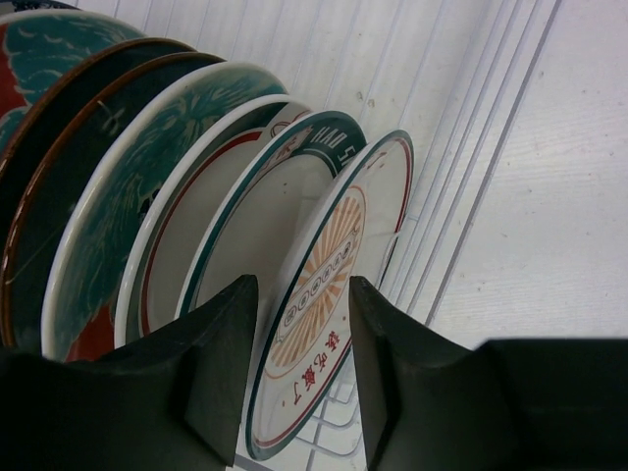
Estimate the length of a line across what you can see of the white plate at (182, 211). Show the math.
Actual span ~ 12.7 cm
Edge pixels: (115, 333), (270, 95)
Span in the image = sqrt((270 - 115)**2 + (333 - 95)**2) = 284 px
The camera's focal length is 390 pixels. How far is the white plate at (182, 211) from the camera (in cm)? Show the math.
Depth = focal length * actual span / span in the image = 390 * 12.7 / 284 = 17.4 cm
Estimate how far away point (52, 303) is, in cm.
13.4
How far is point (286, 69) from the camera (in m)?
0.325
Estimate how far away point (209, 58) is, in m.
0.194
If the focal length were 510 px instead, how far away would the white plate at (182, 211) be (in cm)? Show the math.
Depth = focal length * actual span / span in the image = 510 * 12.7 / 284 = 22.8 cm
